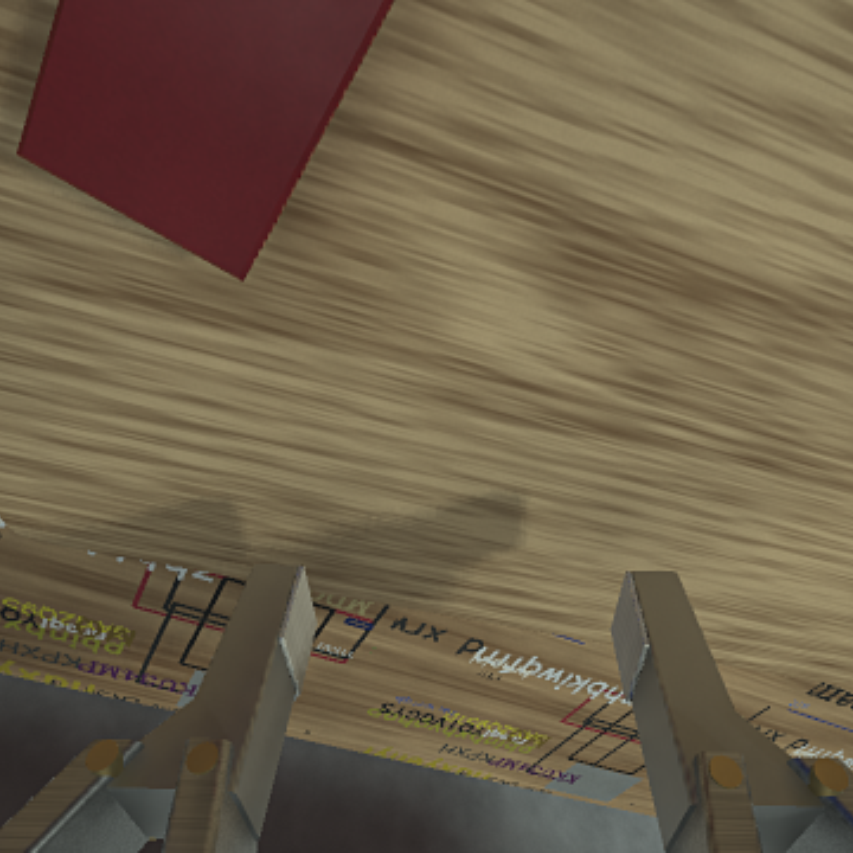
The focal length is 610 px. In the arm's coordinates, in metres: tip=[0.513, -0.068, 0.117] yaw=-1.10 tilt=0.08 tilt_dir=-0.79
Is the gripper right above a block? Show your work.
Block: pixel (195, 110)
Spot straight below the gripper: (455, 497)
Error right in the image ≈ -0.036 m
Error up in the image ≈ 0.091 m
Image right, in the arm's axes = (cos(yaw), sin(yaw)) = (cos(-1.10), sin(-1.10)) = (0.454, -0.891)
Image up, in the arm's axes = (-sin(yaw), cos(yaw)) = (0.891, 0.454)
Move = error right * image right + error up * image up = -0.036 * (0.454, -0.891) + 0.091 * (0.891, 0.454) = (0.065, 0.073) m
New position = tip + move = (0.513, -0.068) + (0.065, 0.073) = (0.578, 0.005) m
Length of the move = sqrt(0.065^2 + 0.073^2) = 0.098 m
Lined up (within 0.02 m)? 0.098 >= 0.02, so no
